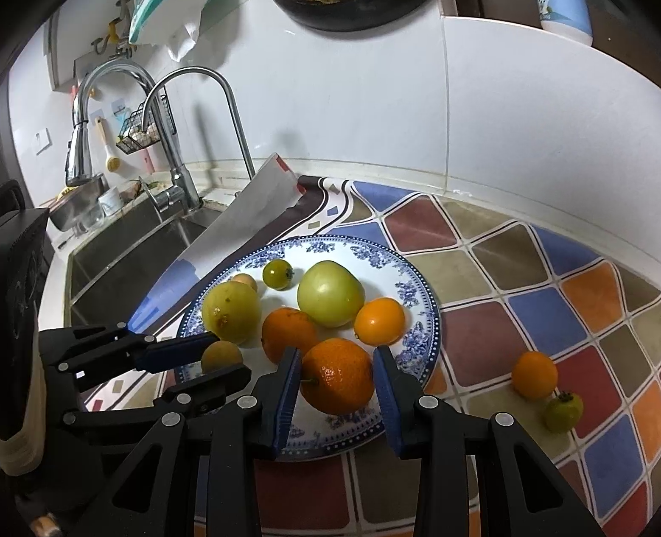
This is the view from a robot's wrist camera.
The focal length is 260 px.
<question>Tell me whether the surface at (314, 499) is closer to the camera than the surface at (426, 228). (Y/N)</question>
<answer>Y</answer>
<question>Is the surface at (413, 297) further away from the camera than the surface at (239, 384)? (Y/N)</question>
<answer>Y</answer>
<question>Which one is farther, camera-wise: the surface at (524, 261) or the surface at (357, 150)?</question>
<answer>the surface at (357, 150)</answer>
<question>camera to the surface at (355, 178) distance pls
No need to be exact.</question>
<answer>32cm</answer>
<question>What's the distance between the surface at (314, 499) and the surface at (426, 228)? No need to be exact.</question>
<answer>27cm</answer>
